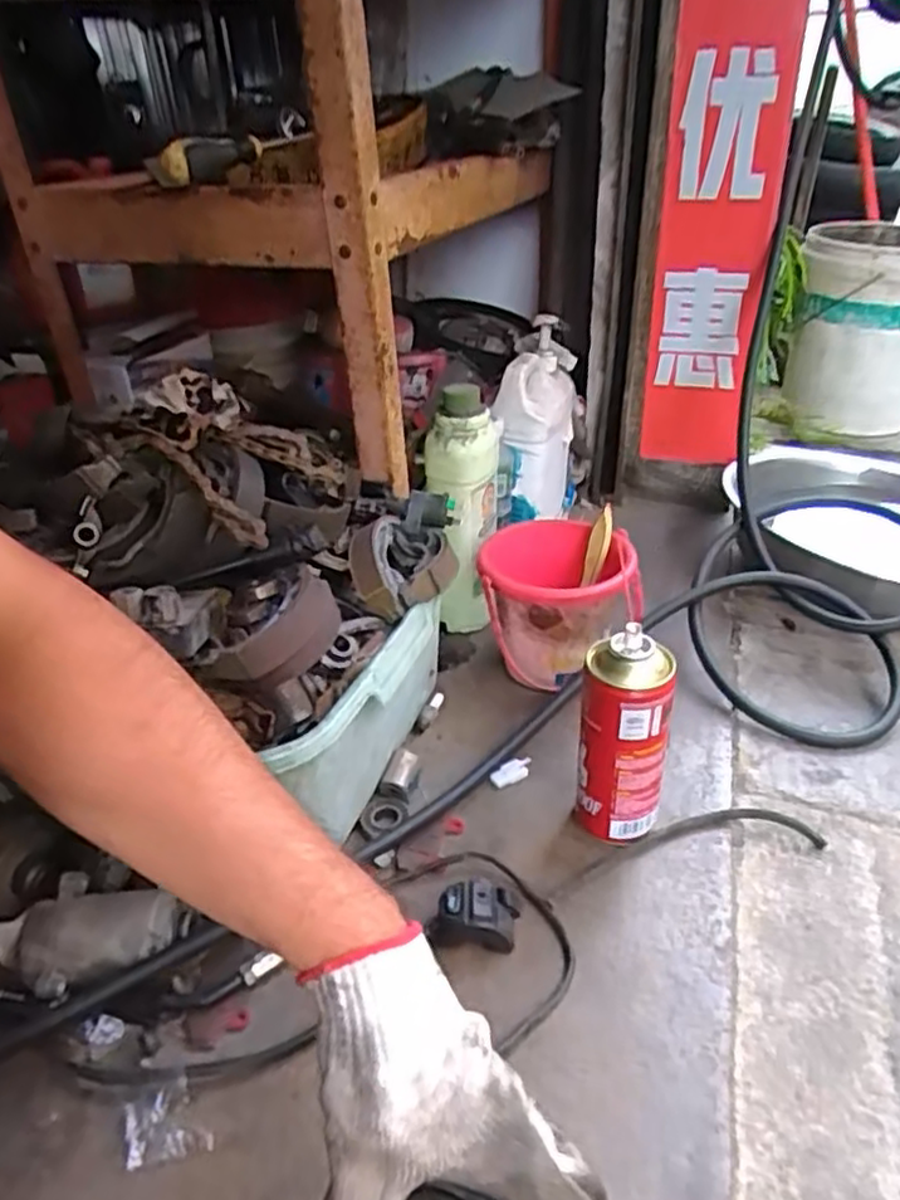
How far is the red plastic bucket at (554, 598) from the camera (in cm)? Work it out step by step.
Edges: (554, 518), (554, 692)
Real span: about 17.2 cm
Span in the image = 692 - 518 = 174 px
Focal length: about 800 px
Depth = focal length * real span / span in the image = 800 * 17.2 / 174 = 79.1 cm
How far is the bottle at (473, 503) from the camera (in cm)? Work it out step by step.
Edges: (462, 383), (462, 634)
Real span: about 26.3 cm
Span in the image = 634 - 383 = 251 px
Depth = focal length * real span / span in the image = 800 * 26.3 / 251 = 83.8 cm
